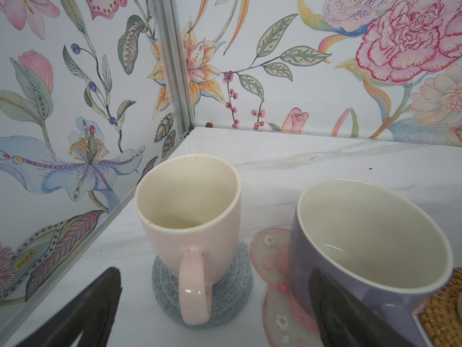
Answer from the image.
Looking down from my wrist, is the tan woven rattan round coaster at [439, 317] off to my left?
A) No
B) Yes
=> A) No
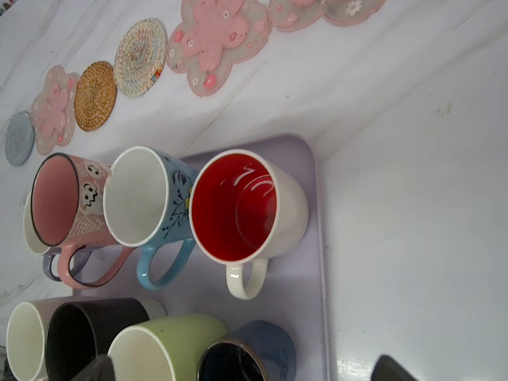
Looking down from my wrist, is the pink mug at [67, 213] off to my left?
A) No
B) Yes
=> B) Yes
